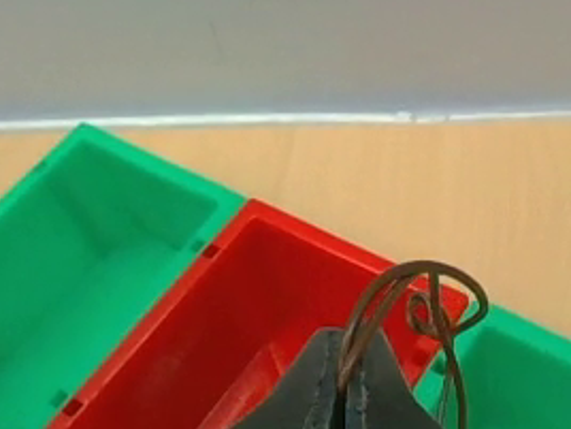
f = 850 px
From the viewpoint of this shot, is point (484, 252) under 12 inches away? No
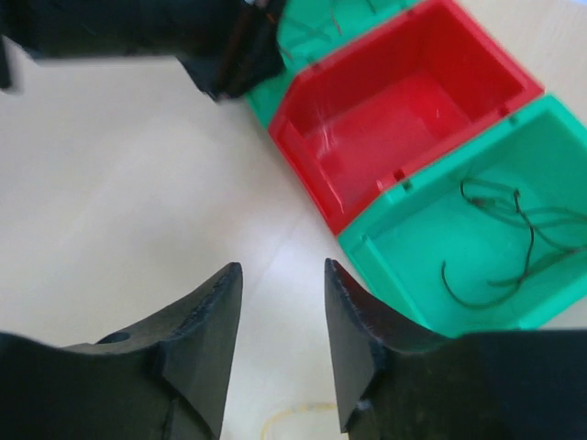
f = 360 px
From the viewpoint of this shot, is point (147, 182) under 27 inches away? Yes
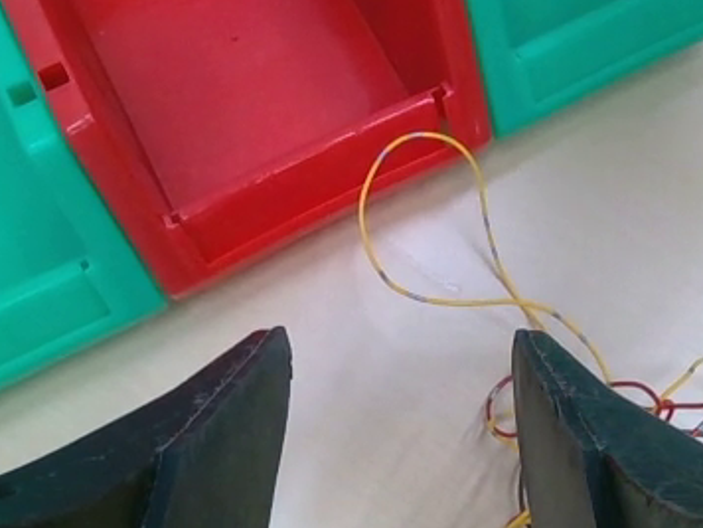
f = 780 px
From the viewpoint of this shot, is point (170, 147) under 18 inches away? Yes
